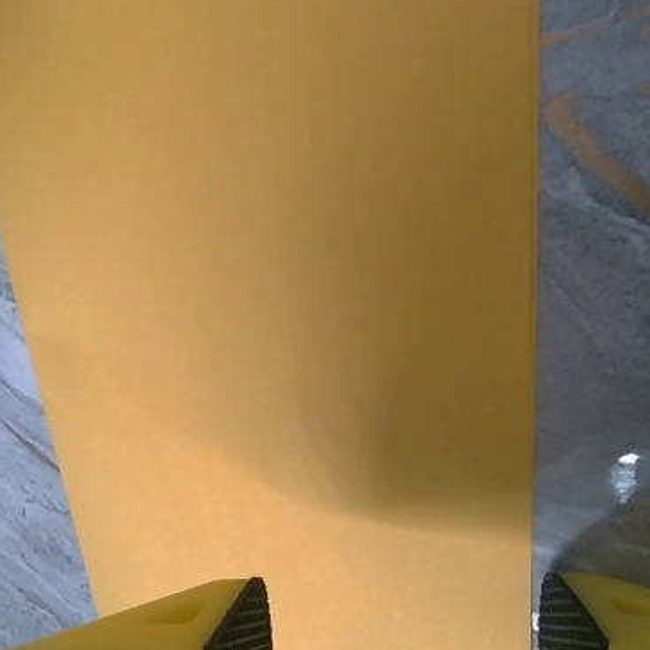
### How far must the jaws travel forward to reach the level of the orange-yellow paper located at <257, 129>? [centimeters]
2.1

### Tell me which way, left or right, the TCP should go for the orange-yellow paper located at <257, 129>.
left

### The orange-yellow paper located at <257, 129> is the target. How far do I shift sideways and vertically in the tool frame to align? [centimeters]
left: 1.9 / up: 5.9

